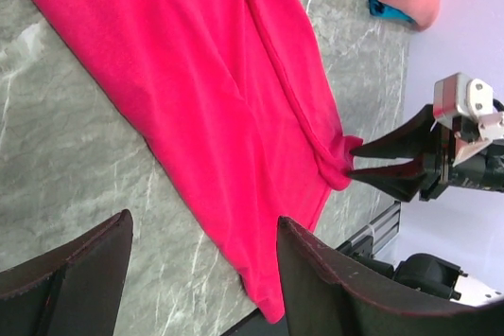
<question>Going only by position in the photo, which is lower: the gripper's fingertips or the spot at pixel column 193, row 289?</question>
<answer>the spot at pixel column 193, row 289</answer>
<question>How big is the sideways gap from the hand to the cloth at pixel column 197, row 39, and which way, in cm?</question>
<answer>1.1 centimetres left</answer>
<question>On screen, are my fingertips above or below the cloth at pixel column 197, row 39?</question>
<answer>below</answer>
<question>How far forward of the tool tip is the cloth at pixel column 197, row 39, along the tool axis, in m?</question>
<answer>0.163 metres</answer>
